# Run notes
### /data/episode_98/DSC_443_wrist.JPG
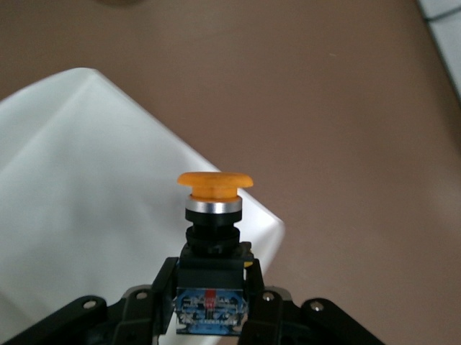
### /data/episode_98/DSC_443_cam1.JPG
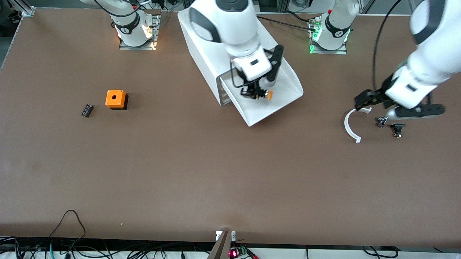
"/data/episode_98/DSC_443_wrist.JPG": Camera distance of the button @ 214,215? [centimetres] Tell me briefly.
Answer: Estimated at 13.6 cm.
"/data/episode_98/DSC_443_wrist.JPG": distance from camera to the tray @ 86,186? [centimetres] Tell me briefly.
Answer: Approximately 28.3 cm.
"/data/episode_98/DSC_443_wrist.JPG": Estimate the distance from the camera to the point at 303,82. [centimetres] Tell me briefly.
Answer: About 51.3 cm from the camera.
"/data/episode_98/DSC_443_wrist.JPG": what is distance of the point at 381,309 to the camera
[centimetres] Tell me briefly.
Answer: The depth is 47.5 cm.
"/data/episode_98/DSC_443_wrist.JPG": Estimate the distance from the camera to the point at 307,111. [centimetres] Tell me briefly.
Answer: 50.7 cm.
